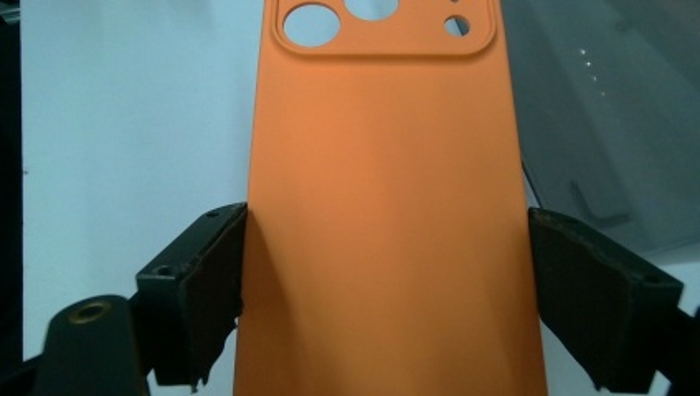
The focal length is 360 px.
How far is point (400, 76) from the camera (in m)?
0.090
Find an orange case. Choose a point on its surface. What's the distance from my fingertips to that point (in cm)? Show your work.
Where the fingertips would meet: pixel (378, 218), depth: about 11.2 cm
Orange case: pixel (390, 282), depth: about 7.8 cm
Ahead = object depth - fingertip depth = 7.8 - 11.2 = -3.4 cm
Right of the fingertips: about 0.0 cm
Down from the fingertips: about 1.2 cm
Total distance = sqrt(ahead^2 + right^2 + down^2) = sqrt((-3.4)^2 + 0.0^2 + 1.2^2) = 3.6 cm
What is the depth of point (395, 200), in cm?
8.2
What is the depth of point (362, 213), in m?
0.082
